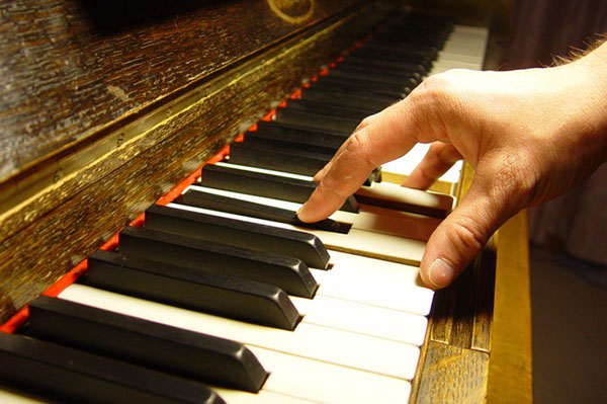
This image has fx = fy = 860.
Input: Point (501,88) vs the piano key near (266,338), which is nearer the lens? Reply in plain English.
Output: The piano key near (266,338) is closer to the camera.
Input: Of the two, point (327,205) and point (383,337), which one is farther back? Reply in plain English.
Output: Point (327,205) sits farther back.
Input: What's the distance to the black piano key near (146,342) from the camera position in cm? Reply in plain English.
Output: I'd say 31.0 centimetres.
